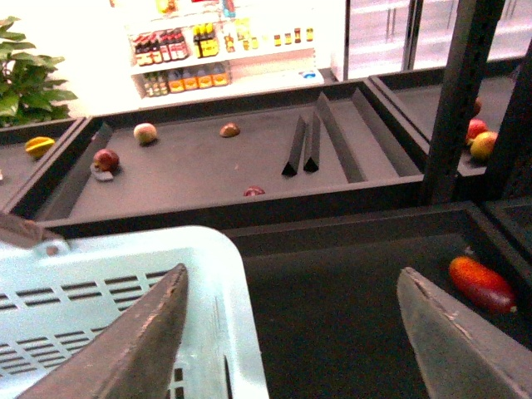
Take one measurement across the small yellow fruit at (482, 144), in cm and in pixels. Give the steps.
Actual span ~ 8.2 cm
Endpoints: (477, 160), (488, 131)
Span in the image = sqrt((488 - 477)**2 + (160 - 131)**2) = 31 px
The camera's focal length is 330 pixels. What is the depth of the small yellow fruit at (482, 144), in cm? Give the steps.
Distance from the camera = focal length * actual span / span in the image = 330 * 8.2 / 31 = 87.3 cm
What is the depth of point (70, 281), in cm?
23.4
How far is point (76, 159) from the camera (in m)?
1.184
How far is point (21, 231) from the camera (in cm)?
19.6
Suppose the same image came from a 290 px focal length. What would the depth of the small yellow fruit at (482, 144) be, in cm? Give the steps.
Distance from the camera = focal length * actual span / span in the image = 290 * 8.2 / 31 = 76.7 cm
